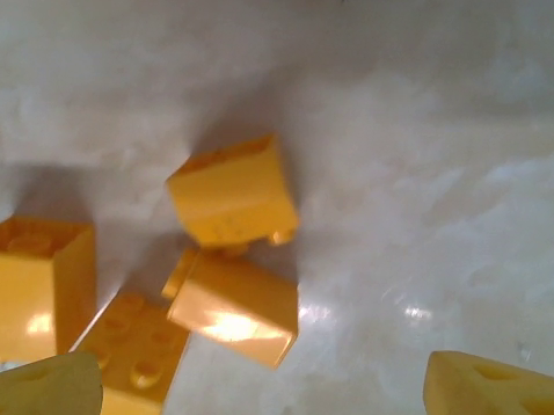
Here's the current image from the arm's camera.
Would you mind estimating how wide the small orange plastic brick @ (230, 300) is? Reply in plain English.
Around 4.3 cm across.

What is the depth value of the small orange plastic brick @ (230, 300)? Reply in plain English.
I'd estimate 13.7 cm.

